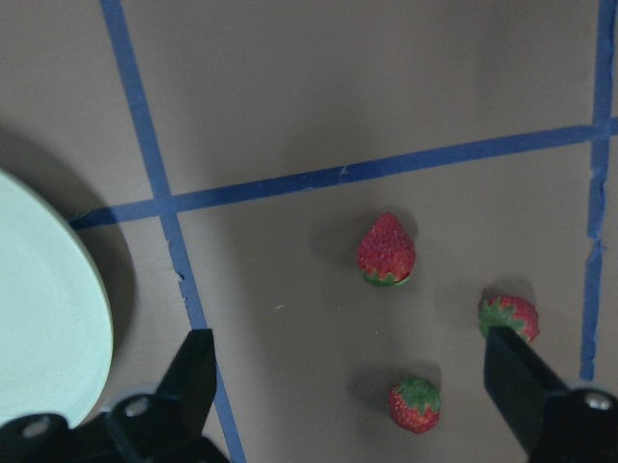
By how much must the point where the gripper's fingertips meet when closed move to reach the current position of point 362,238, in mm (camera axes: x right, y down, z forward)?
(15, -34, 97)

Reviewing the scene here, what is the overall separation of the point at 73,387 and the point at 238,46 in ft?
0.71

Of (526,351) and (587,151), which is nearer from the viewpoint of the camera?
(526,351)

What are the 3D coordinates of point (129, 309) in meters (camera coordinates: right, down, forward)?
(-0.110, 0.047, 0.267)

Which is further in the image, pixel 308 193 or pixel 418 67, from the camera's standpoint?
pixel 308 193

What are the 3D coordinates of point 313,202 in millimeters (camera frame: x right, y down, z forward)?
(-2, -15, 248)

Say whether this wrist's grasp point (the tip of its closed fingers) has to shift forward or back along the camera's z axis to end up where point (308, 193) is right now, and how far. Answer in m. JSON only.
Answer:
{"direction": "forward", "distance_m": 0.087}

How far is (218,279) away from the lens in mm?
262

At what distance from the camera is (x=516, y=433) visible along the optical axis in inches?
4.84

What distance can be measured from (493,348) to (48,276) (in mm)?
234

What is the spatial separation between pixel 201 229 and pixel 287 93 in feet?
0.29

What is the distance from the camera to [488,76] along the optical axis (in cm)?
22.8

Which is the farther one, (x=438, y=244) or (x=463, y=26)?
(x=438, y=244)

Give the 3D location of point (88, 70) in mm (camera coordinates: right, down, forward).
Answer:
(-113, -79, 223)

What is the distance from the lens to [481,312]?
0.26 metres

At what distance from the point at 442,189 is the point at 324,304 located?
0.10 metres

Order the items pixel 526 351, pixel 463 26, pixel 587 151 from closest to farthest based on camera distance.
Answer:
pixel 526 351 → pixel 463 26 → pixel 587 151

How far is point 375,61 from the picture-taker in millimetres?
224

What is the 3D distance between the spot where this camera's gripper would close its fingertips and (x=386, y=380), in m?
0.15

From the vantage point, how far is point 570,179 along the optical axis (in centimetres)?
24.7

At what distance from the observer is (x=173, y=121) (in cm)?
23.2

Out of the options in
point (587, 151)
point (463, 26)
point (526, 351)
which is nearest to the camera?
point (526, 351)

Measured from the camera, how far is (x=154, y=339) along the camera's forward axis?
274 mm

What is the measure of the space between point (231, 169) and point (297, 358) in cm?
12.5

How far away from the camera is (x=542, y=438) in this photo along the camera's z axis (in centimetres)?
8.8

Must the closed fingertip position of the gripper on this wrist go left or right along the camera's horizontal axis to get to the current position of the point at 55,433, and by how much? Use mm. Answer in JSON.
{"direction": "left", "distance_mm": 64}

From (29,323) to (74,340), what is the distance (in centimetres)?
2.9
